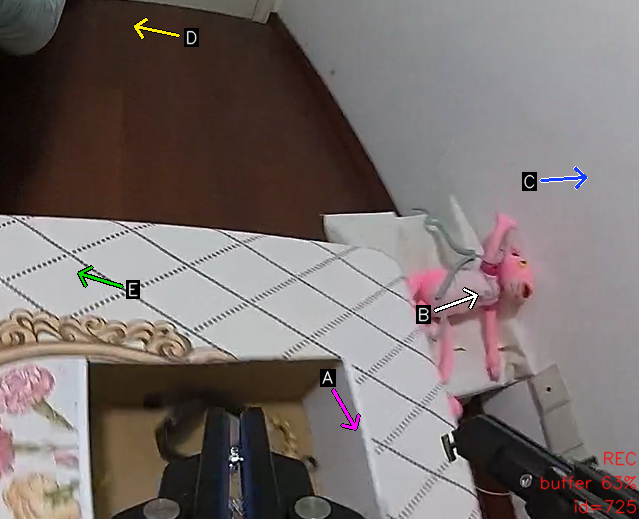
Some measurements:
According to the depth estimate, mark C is 76 cm from the camera.
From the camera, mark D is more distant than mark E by 128 cm.
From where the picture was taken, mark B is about 87 cm away.
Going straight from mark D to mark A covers 189 cm.
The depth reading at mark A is 29 cm.
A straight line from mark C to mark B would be 33 cm long.
